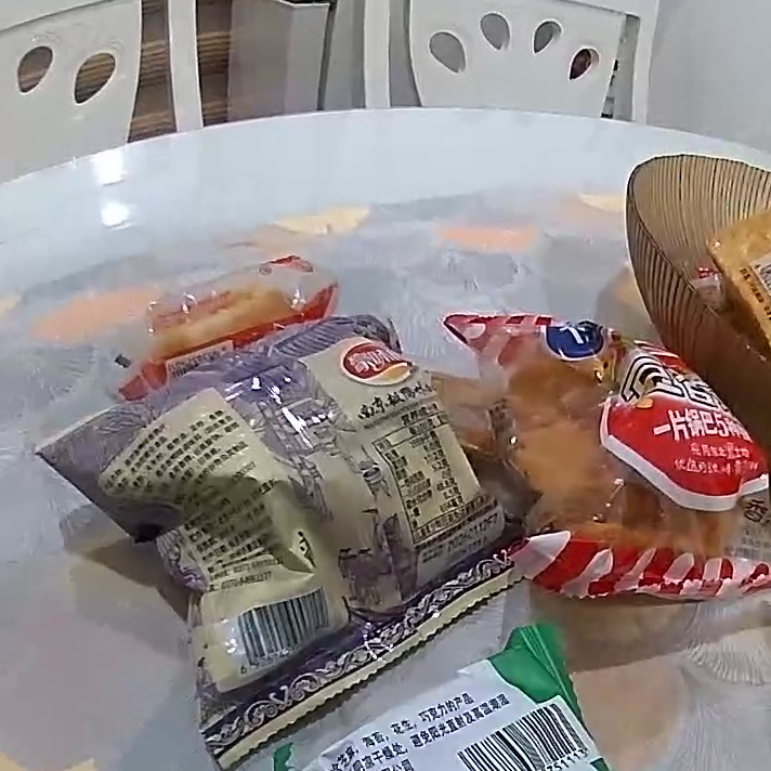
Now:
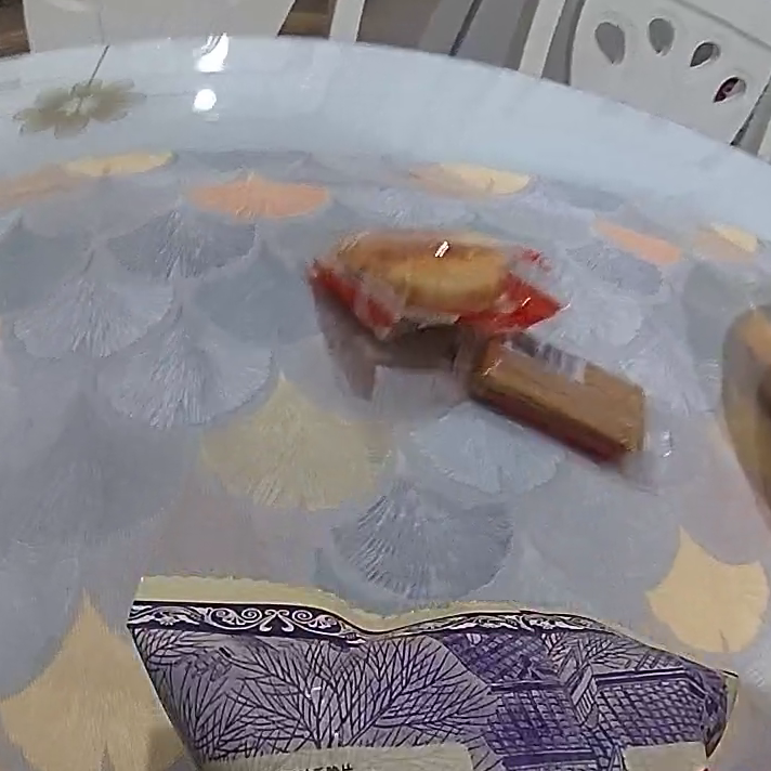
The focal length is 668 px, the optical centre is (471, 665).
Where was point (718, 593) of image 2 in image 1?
hidden
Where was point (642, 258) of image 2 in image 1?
[494, 252]
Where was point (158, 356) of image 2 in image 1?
[17, 495]
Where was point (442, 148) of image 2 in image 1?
[278, 208]
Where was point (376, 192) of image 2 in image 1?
[208, 272]
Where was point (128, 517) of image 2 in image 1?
[8, 653]
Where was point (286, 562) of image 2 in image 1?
[149, 661]
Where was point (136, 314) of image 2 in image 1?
out of view
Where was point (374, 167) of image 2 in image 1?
[208, 248]
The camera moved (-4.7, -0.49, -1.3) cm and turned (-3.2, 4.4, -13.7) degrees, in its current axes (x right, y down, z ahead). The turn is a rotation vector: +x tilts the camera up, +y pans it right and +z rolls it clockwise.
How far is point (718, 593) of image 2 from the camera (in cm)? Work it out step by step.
Same point in image 1: hidden, so can't triangulate
Depth by eye ~ 22.5 cm
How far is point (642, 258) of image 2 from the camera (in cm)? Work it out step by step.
Same point in image 1: (494, 252)
Lens distortion: too large to triangulate
Depth by eye ~ 28.5 cm
